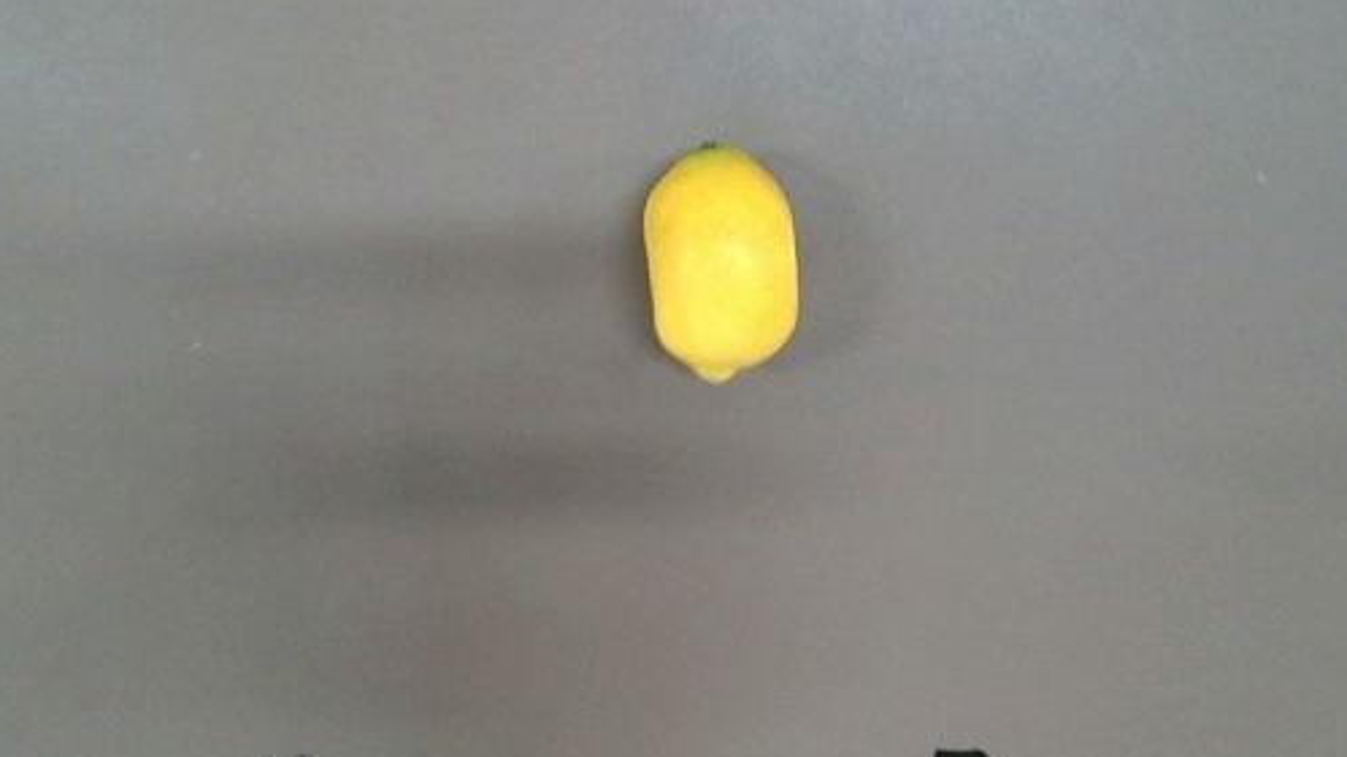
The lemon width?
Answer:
5.5 centimeters
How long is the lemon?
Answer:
8.9 centimeters
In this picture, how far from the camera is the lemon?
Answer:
39.0 centimeters
